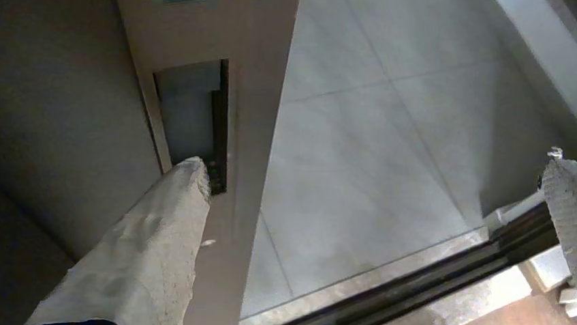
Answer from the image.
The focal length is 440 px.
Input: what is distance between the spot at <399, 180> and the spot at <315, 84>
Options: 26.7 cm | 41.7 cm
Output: 41.7 cm
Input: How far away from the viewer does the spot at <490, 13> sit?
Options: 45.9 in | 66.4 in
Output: 66.4 in
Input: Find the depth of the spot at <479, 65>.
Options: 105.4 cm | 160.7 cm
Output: 160.7 cm
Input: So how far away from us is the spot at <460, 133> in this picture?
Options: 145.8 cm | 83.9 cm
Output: 145.8 cm
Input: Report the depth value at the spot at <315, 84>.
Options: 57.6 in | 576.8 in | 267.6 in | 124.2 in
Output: 57.6 in
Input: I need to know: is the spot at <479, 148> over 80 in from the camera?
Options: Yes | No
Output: No
